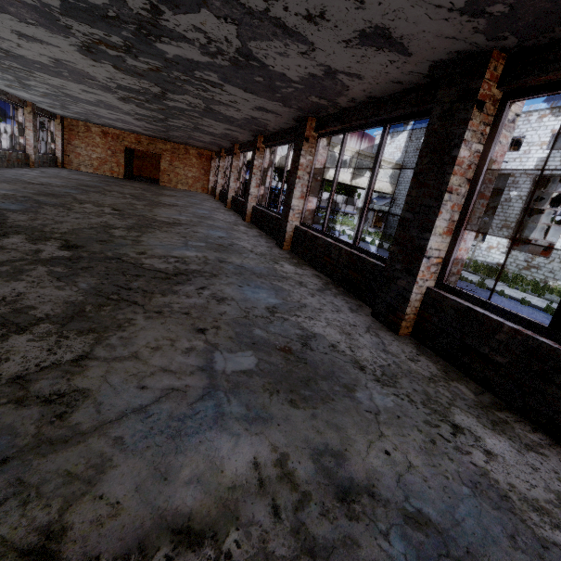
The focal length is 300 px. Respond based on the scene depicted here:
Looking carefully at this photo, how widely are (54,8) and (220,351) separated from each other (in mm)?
5205

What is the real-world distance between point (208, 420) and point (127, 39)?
5.65m

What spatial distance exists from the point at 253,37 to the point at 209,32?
0.62 meters

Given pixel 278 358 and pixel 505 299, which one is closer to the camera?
pixel 278 358

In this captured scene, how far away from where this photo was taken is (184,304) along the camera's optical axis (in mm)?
3508

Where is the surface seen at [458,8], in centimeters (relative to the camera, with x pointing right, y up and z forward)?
(150, 228, 245)

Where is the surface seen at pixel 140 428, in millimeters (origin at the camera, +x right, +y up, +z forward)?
(-827, -879, 1777)

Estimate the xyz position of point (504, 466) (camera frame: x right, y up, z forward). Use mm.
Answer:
(1537, -1277, 2005)

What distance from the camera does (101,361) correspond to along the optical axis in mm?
2289

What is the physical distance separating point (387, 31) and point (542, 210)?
144 ft

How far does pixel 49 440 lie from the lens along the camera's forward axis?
1606 millimetres

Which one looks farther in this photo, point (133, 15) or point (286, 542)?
point (133, 15)

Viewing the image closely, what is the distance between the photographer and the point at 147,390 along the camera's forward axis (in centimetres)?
208

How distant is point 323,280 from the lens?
5672 millimetres

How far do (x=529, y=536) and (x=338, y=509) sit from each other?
105 cm

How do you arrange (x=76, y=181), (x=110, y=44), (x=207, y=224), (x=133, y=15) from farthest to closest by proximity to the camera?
(x=76, y=181) > (x=207, y=224) > (x=110, y=44) > (x=133, y=15)

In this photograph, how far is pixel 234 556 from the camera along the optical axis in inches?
49.5

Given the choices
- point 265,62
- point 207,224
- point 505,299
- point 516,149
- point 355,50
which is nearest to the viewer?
point 355,50

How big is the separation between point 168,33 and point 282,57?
160cm

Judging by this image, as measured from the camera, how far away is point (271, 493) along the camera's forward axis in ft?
5.06

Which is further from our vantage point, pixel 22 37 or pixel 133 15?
pixel 22 37

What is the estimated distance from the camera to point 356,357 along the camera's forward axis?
3.07 m

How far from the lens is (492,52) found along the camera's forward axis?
114 inches
